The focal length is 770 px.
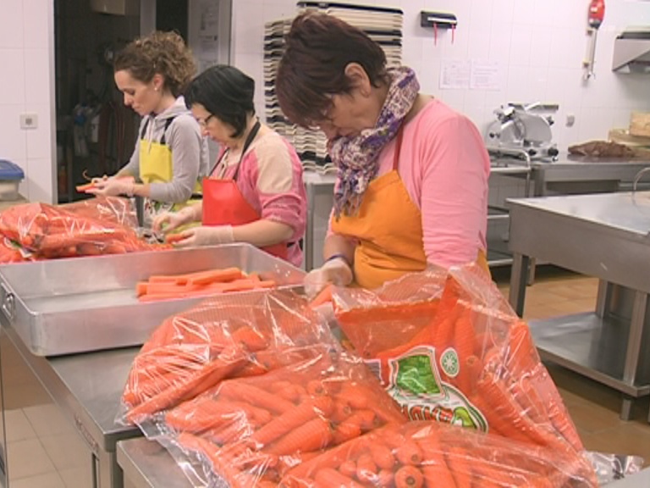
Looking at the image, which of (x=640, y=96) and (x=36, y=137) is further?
(x=640, y=96)

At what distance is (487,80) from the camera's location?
582cm

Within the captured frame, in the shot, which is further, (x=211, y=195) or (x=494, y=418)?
(x=211, y=195)

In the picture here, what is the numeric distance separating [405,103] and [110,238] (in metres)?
0.95

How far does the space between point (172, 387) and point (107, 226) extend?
3.56 feet

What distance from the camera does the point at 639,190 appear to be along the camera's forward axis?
478 centimetres

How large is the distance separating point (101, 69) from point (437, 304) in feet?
19.1

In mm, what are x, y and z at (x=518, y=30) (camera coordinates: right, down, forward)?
(1465, -1621, 5891)

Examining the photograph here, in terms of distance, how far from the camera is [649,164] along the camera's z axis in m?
5.87

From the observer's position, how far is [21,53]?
4136mm

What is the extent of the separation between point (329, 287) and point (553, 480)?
27.8 inches

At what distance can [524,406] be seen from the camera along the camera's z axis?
3.45 ft

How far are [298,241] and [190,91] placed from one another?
608 mm

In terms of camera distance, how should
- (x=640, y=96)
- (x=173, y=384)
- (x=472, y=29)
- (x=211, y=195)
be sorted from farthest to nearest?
(x=640, y=96)
(x=472, y=29)
(x=211, y=195)
(x=173, y=384)

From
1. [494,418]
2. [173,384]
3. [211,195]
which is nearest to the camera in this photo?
[494,418]

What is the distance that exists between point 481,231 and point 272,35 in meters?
3.38

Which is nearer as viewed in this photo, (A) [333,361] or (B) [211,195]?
(A) [333,361]

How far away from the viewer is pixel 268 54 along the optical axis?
4.82 metres

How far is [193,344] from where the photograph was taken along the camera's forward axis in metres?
1.30

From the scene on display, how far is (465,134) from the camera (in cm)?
167

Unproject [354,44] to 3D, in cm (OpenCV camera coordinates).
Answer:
(6, -42, 164)

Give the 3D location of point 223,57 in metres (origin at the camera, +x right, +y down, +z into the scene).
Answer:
(-0.64, -1.18, 4.85)

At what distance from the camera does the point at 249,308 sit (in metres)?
1.46
